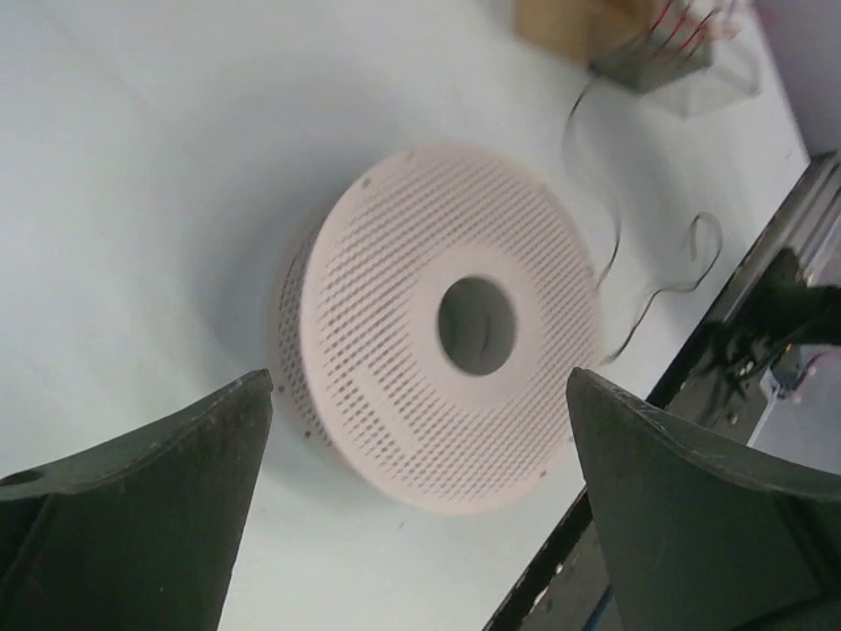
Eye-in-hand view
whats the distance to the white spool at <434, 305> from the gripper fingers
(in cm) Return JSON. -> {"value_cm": 11.9}
